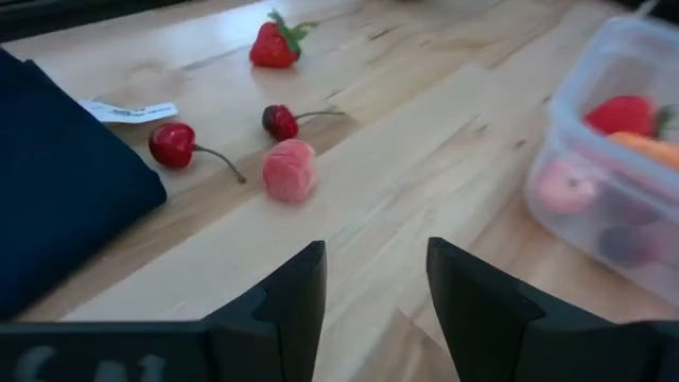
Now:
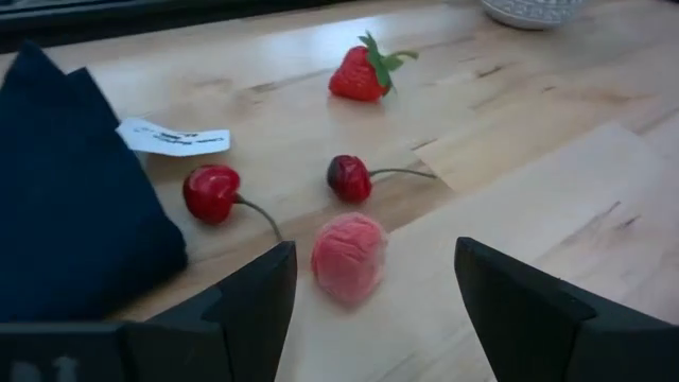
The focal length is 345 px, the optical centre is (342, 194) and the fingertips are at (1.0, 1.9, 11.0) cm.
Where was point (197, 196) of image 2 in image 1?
[161, 149]
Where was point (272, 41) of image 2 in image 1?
[187, 27]
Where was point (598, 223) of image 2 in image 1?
[465, 129]
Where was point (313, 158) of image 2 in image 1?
[248, 114]
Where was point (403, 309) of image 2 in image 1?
[335, 201]
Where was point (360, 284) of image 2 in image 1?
[300, 185]
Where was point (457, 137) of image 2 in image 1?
[360, 85]
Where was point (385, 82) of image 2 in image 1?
[295, 49]
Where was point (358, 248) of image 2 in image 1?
[295, 157]
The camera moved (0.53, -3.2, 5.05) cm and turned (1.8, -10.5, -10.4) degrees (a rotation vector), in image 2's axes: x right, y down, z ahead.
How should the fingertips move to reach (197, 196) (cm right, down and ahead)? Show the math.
In image 1: (161, 149)
Lens distortion: small
Without the rotation = (161, 149) rotated by (-1.8, 10.5, 10.4) degrees = (245, 139)
Parallax in y = 139 - 196 = -57 px
Pixels from centre = 139 - 194 = -55 px
Depth = (focal length * move down - pixels from centre * move ahead) / parallax = (345 * (-3.2) - (-55) * 5.05) / (-57) = (-1104 - (-277.75)) / (-57) = -826.25 / (-57) = 14.5 cm
Right of the camera = (x - centre x) * depth / focal length = (197 - 342) * 14.5 / 345 = -6.1 cm
Down from the camera = (y - centre y) * depth / focal length = (196 - 194) * 14.5 / 345 = 0.1 cm
From the fingertips = (right, down, depth) - fingertips = (-6.1, 0.1, 14.5) - (1.0, 1.9, 11.0) = (-7.1, -1.8, 3.5) cm
If I closed now, would that point be between the fingertips? no
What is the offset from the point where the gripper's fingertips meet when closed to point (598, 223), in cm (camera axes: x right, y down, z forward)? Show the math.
In image 1: (465, 129)
Lens distortion: small
Without the rotation = (465, 129) rotated by (-1.8, 10.5, 10.4) degrees = (551, 166)
Parallax in y = 166 - 223 = -57 px
Pixels from centre = 166 - 194 = -28 px
Depth = (focal length * move down - pixels from centre * move ahead) / parallax = (345 * (-3.2) - (-28) * 5.05) / (-57) = (-1104 - (-141.4)) / (-57) = -962.6 / (-57) = 16.9 cm
Right of the camera ≈ 12.8 cm
Down from the camera ≈ 1.4 cm
From the fingertips = (right, down, depth) - fingertips = (12.8, 1.4, 16.9) - (1.0, 1.9, 11.0) = (11.8, -0.5, 5.9) cm
If I closed now, would that point be between the fingertips? no
